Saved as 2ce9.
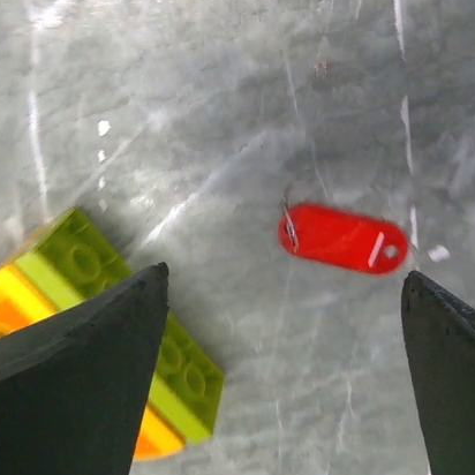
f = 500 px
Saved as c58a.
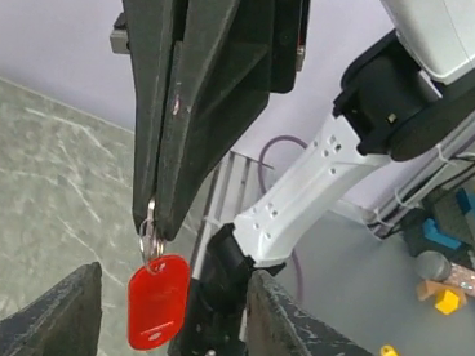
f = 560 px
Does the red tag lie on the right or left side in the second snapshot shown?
left
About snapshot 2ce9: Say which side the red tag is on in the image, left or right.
right
